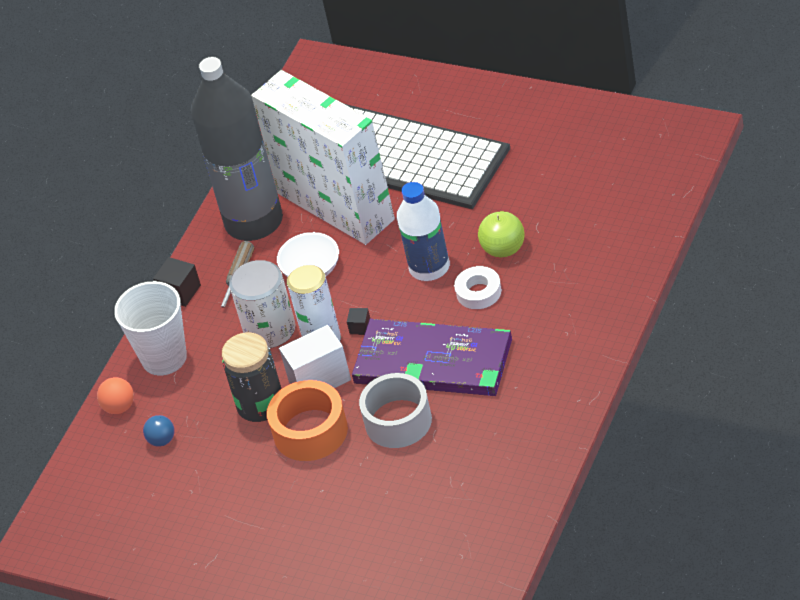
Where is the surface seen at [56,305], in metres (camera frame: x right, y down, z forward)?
(-0.644, 0.010, 5.329)

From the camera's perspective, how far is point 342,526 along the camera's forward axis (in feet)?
12.288

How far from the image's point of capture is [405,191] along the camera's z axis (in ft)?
12.867

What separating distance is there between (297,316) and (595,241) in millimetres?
443

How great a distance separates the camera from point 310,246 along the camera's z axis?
4080 mm

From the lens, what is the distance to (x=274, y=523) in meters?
3.767

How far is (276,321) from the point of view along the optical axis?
3939 mm

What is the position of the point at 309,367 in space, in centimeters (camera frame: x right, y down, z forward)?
(-12.3, 9.2, 385.8)

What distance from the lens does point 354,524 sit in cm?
374.5

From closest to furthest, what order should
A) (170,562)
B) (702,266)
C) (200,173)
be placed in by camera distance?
(170,562) → (702,266) → (200,173)

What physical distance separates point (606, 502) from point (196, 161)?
1.201m

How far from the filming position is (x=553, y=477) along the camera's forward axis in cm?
374.5

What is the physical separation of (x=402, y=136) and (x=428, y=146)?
4.6 cm

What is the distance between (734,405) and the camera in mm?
4915

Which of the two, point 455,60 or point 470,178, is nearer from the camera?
point 470,178

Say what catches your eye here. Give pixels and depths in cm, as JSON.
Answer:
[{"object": "ball", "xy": [115, 395], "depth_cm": 390.3}, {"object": "can", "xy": [312, 300], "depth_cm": 387.0}]

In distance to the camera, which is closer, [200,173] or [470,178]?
[470,178]

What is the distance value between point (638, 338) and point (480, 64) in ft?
5.796
